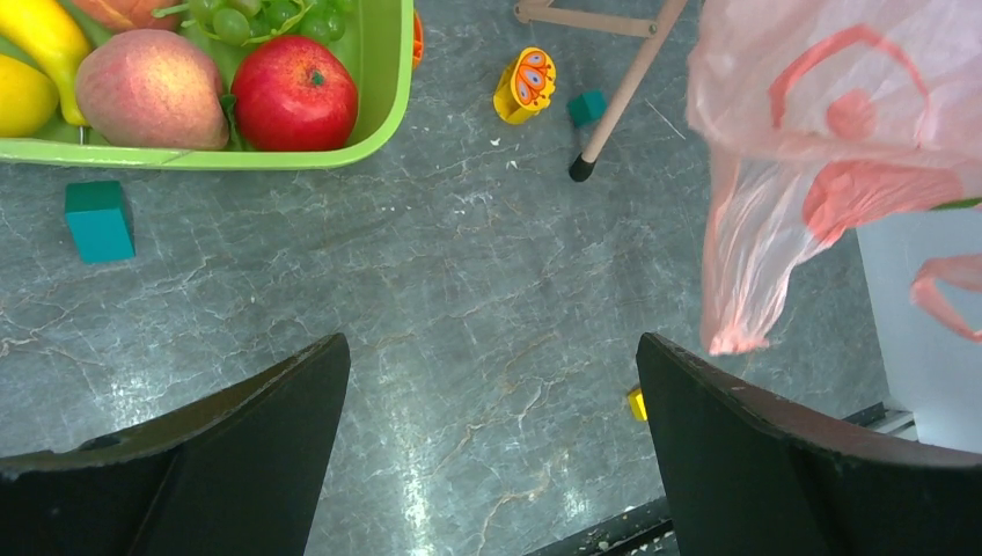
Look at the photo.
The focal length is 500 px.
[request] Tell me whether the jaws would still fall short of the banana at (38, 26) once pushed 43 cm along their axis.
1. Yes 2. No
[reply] 2.
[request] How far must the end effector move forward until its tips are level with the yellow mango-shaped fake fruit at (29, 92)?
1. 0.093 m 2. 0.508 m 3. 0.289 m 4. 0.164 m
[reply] 4.
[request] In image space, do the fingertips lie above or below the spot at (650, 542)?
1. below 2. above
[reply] 2.
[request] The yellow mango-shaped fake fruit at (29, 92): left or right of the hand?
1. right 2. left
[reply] 2.
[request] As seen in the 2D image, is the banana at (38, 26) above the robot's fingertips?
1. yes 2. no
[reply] 1.
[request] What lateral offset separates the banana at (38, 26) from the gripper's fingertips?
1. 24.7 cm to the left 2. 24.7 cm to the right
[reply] 1.
